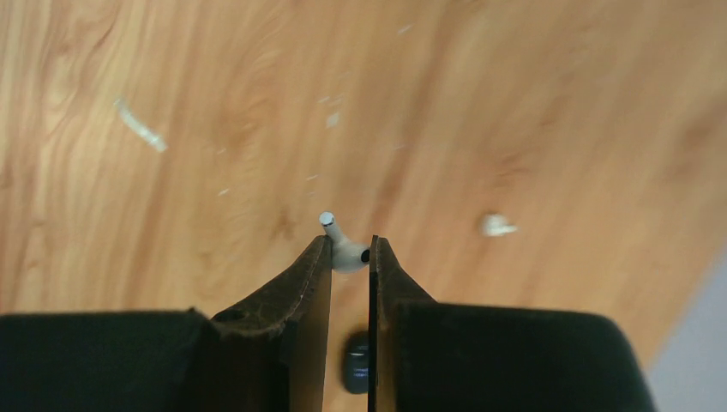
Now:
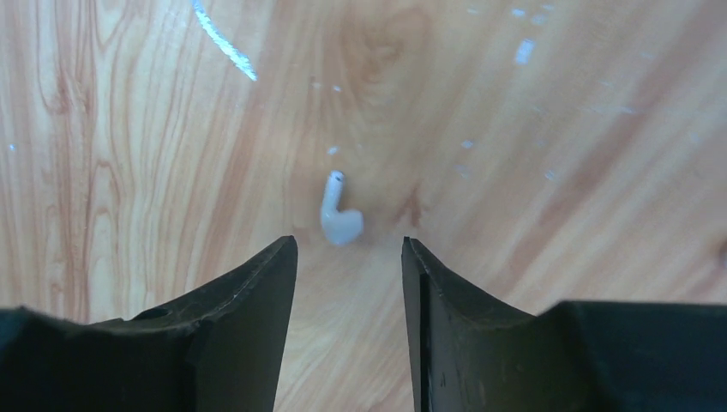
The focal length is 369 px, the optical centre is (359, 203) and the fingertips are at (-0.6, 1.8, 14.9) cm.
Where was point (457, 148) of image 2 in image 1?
[306, 181]
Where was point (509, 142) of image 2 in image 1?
[337, 173]
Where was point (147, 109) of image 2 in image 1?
[80, 178]
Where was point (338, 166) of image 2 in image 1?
[229, 201]
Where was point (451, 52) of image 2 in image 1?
[290, 123]
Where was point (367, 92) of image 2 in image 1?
[242, 151]
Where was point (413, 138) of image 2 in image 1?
[277, 177]
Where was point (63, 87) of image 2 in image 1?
[8, 169]
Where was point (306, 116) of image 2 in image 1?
[203, 170]
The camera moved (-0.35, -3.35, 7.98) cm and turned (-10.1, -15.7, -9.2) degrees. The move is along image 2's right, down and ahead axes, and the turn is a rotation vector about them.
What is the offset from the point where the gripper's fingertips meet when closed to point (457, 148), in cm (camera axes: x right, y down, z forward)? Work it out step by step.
In image 1: (306, 181)
Lens distortion: small
Without the rotation = (306, 181) rotated by (10.1, 15.7, 9.2) degrees = (417, 114)
Shift in x = 417 - 457 = -40 px
Pixels from centre = 417 - 359 = 58 px
Depth = (focal length * move right - pixels from centre * move ahead) / shift = (369 * (-0.35) - 58 * 7.98) / (-40) = (-129.15 - 462.84) / (-40) = -591.99 / (-40) = 14.8 cm
Right of the camera = (x - centre x) * depth / focal length = (457 - 359) * 14.8 / 369 = 3.9 cm
Down from the camera = (y - centre y) * depth / focal length = (148 - 203) * 14.8 / 369 = -2.2 cm
From the fingertips = (right, down, depth) - fingertips = (3.9, -2.2, 14.8) - (-0.6, 1.8, 14.9) = (4.5, -4.0, -0.1) cm
Between the fingers? no
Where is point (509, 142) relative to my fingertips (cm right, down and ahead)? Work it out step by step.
In image 1: (337, 173)
Lens distortion: small
Without the rotation = (337, 173) rotated by (10.1, 15.7, 9.2) degrees = (451, 109)
Shift in x = 451 - 509 = -58 px
Pixels from centre = 451 - 359 = 92 px
Depth = (focal length * move right - pixels from centre * move ahead) / shift = (369 * (-0.35) - 92 * 7.98) / (-58) = (-129.15 - 734.16) / (-58) = -863.31 / (-58) = 14.9 cm
Right of the camera = (x - centre x) * depth / focal length = (509 - 359) * 14.9 / 369 = 6.1 cm
Down from the camera = (y - centre y) * depth / focal length = (142 - 203) * 14.9 / 369 = -2.5 cm
From the fingertips = (right, down, depth) - fingertips = (6.1, -2.5, 14.9) - (-0.6, 1.8, 14.9) = (6.7, -4.3, 0.0) cm
Between the fingers? no
